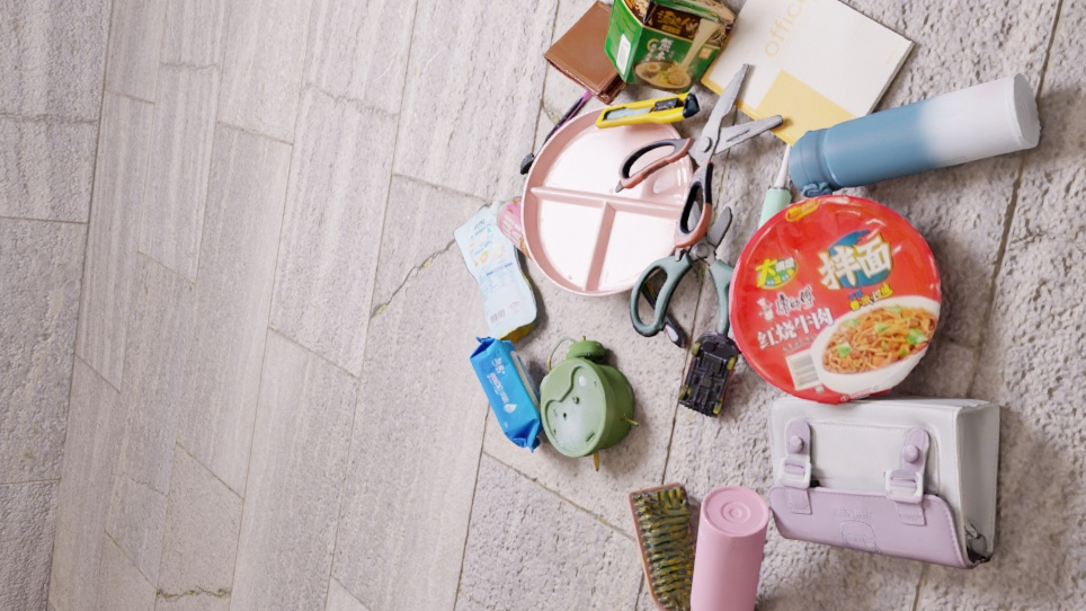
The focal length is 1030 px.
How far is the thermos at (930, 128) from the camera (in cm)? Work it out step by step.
Opposite edges: (788, 166), (1036, 108)
Actual span parallel to the image plane ≈ 22.8 cm
Span in pixels = √((1036 − 788)² + (166 − 108)²) = 255 px
Depth = focal length × actual span / span in pixels = 1030 × 22.8 / 255 = 92.1 cm
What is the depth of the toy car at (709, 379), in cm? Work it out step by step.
Opposite edges: (721, 333), (696, 412)
Actual span parallel to the image plane ≈ 8.7 cm
Span in pixels = √((721 − 696)² + (412 − 333)²) = 83 px
Depth = focal length × actual span / span in pixels = 1030 × 8.7 / 83 = 108.0 cm
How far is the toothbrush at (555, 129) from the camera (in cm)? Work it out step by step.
Opposite edges: (589, 90), (519, 172)
Actual span parallel to the image plane ≈ 13.7 cm
Span in pixels = √((589 − 519)² + (172 − 90)²) = 108 px
Depth = focal length × actual span / span in pixels = 1030 × 13.7 / 108 = 130.7 cm
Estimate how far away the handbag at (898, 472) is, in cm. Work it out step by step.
Opposite edges: (766, 495), (997, 493)
Actual span parallel to the image plane ≈ 20.9 cm
Span in pixels = √((997 − 766)² + (495 − 493)²) = 231 px
Depth = focal length × actual span / span in pixels = 1030 × 20.9 / 231 = 93.2 cm
